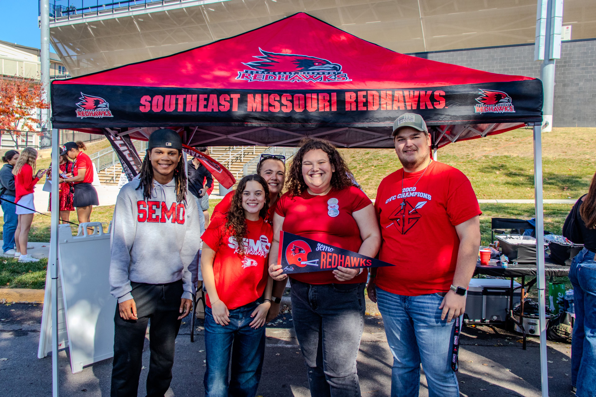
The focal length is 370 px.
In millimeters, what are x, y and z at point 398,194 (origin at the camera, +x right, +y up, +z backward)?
(641, 29, -2354)

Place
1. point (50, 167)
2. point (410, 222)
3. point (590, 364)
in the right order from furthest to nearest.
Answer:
point (50, 167) → point (590, 364) → point (410, 222)

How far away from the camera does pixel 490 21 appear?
2156 cm

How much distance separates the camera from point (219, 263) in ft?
7.84

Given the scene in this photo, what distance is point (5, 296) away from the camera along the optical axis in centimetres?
520

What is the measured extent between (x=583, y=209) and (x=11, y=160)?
28.6 feet

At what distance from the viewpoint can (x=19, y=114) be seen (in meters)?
25.3

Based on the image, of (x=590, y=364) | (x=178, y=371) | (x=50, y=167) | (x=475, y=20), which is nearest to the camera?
(x=590, y=364)

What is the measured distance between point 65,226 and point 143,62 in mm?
1699

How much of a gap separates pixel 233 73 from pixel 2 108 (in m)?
28.5

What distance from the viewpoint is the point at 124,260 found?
2.37 meters

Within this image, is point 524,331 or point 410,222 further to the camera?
point 524,331

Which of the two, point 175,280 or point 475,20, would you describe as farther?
point 475,20

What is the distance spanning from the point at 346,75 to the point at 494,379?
3.07 m

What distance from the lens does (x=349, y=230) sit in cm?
229

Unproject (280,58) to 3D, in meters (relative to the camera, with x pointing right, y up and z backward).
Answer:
(-0.17, 1.37, -3.64)

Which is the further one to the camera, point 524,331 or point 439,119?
point 524,331

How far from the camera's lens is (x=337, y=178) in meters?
2.40

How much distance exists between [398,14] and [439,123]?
22845 mm

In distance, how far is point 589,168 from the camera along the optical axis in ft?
42.9

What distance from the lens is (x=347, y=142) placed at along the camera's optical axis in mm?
5164

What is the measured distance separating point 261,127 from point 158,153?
1.70m

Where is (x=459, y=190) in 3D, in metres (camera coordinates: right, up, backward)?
(0.94, 0.05, -2.17)
